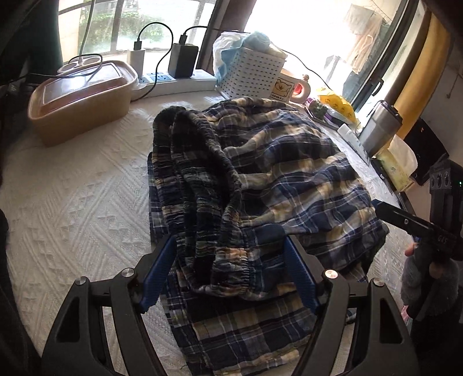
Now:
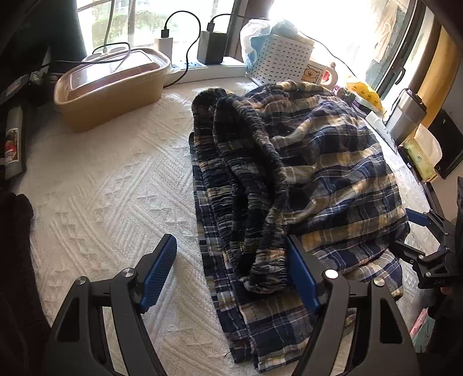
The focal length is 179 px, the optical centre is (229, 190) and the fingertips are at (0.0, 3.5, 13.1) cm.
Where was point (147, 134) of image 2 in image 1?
[110, 152]
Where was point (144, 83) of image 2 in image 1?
[111, 99]
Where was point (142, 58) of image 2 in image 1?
[111, 72]
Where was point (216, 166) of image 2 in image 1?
[172, 184]
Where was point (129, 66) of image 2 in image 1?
[98, 81]
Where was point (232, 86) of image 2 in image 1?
[199, 100]
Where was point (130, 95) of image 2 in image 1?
[98, 110]
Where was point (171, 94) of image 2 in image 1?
[138, 109]
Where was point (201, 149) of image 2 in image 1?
[158, 167]
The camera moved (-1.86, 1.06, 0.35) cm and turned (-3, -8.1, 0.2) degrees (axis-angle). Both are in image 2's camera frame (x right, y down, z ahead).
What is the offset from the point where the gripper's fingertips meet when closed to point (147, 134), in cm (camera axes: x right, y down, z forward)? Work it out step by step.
Match in image 1: (110, 152)
Lens distortion: noticeable, but triangulation still works here
Without the rotation = (110, 152) rotated by (3, 8.1, -0.2) degrees = (142, 146)
Parallax in y = 146 - 134 = 12 px
Pixels from centre = 146 - 190 = -44 px
Depth = (focal length * move down - pixels from centre * move ahead) / parallax = (179 * 1.06 - (-44) * 0.35) / 12 = (189.74 - (-15.4)) / 12 = 205.14 / 12 = 17.1 cm
Right of the camera ~ -8.9 cm
Down from the camera ~ -6.1 cm
From the fingertips = (right, down, depth) - fingertips = (-8.9, -6.1, 17.1) - (0.0, 3.5, 13.1) = (-8.9, -9.6, 4.0) cm
Between the fingers? no
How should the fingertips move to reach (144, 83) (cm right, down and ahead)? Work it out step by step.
Match in image 1: (111, 99)
Lens distortion: too large to triangulate
Depth by eye ~ 17.1 cm
Right of the camera ~ -10.5 cm
Down from the camera ~ -13.1 cm
From the fingertips = (right, down, depth) - fingertips = (-10.5, -13.1, 17.1) - (0.0, 3.5, 13.1) = (-10.5, -16.6, 4.0) cm
Between the fingers? no
